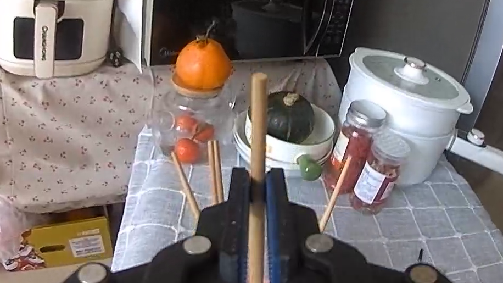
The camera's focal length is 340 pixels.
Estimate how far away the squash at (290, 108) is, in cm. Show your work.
Actual size ≈ 8.0 cm
Endpoints: (289, 142), (291, 91)
Size in pixels = √((291 − 289)² + (142 − 91)²) = 51 px
Depth = focal length × actual size / size in pixels = 340 × 8.0 / 51 = 53.3 cm
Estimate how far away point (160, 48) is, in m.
0.534
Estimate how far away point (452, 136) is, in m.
0.519
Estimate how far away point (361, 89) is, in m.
0.519
